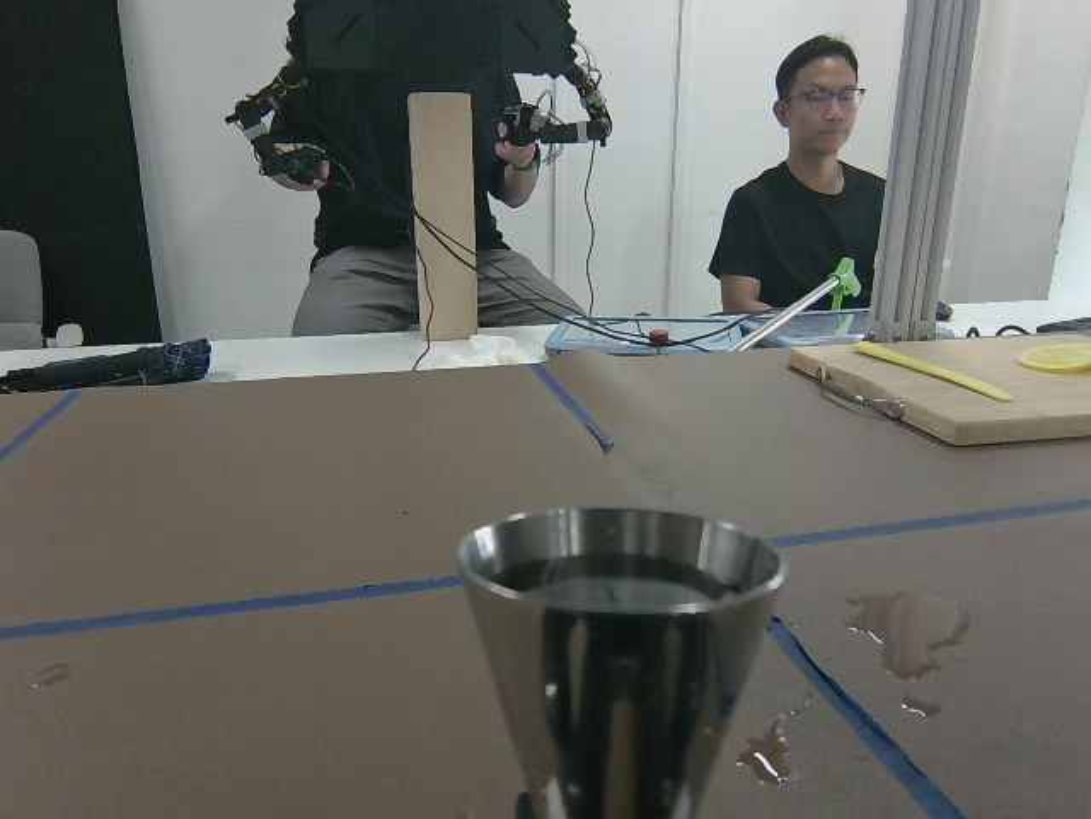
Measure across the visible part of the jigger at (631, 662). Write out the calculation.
True size ≈ 5.3 cm
Edge pixels: (488, 662), (752, 662)
Apparent size = 752 - 488 = 264 px
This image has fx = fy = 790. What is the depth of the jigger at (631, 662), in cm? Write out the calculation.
Depth = focal length × true size / apparent size = 790 × 5.3 / 264 = 15.9 cm
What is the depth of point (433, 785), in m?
0.25
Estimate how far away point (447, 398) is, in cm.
66.0
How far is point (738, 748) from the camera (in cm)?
26.8
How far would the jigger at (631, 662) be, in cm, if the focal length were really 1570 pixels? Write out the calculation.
Depth = focal length × true size / apparent size = 1570 × 5.3 / 264 = 31.5 cm
